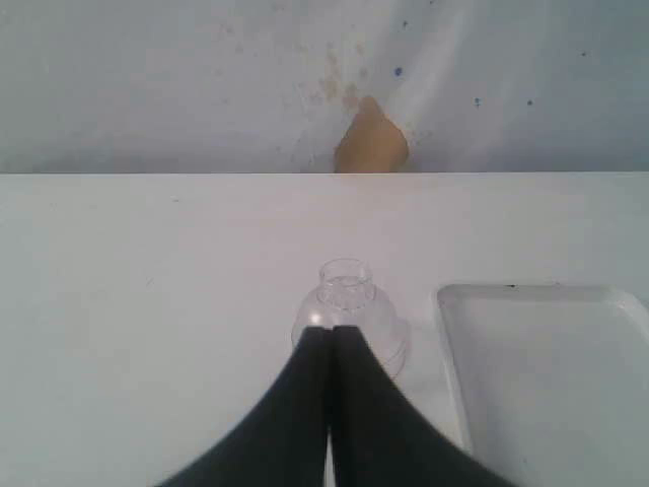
Check the distance from my fingertips to the tray at (547, 374). Answer in a sentence. Distance is 12.3 in.
